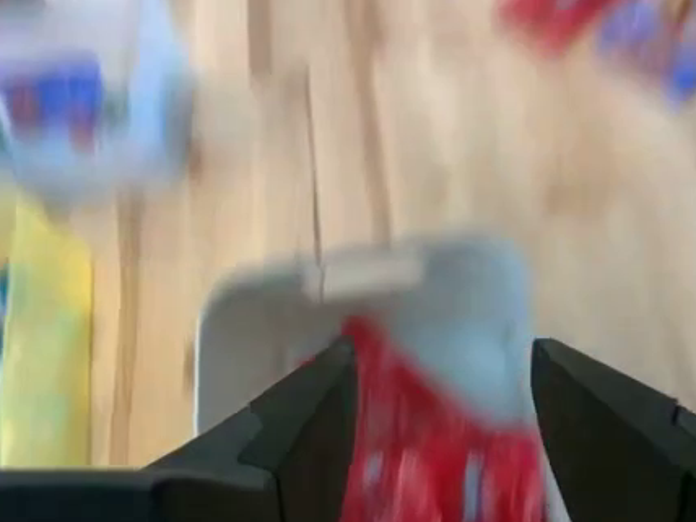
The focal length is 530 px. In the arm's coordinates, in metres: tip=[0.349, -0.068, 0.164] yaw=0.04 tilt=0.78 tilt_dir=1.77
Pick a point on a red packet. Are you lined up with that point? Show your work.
Red packet: at (561, 0)
Going straight down, the gripper lands at: (471, 436)
Gap right in the image ≈ 0.076 m
Gap up in the image ≈ 0.276 m
Image right, in the arm's axes = (cos(yaw), sin(yaw)) = (cos(0.04), sin(0.04)) = (0.999, 0.040)
Image up, in the arm's axes = (-sin(yaw), cos(yaw)) = (-0.040, 0.999)
Move = gap right · image right + gap up · image up = 0.076 · (0.999, 0.040) + 0.276 · (-0.040, 0.999) = (0.065, 0.279) m
Target = tip + move = (0.349, -0.068) + (0.065, 0.279) = (0.414, 0.211) m
Length of the move = √(0.065² + 0.279²) = 0.286 m
Lined up (within 0.02 m)? 0.286 ≥ 0.02, so no
